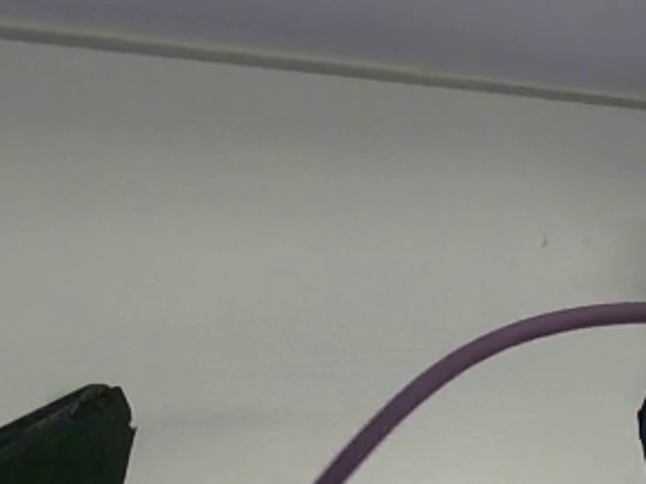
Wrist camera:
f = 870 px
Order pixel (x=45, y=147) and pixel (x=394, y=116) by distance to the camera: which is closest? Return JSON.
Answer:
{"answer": "pixel (x=45, y=147)"}
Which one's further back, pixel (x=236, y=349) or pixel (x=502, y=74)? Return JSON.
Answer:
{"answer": "pixel (x=502, y=74)"}
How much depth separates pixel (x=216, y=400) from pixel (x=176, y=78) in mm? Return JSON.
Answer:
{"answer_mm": 197}
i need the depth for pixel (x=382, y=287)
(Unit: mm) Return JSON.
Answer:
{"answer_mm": 589}
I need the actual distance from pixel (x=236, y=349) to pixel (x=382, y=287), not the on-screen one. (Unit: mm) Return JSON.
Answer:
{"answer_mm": 118}
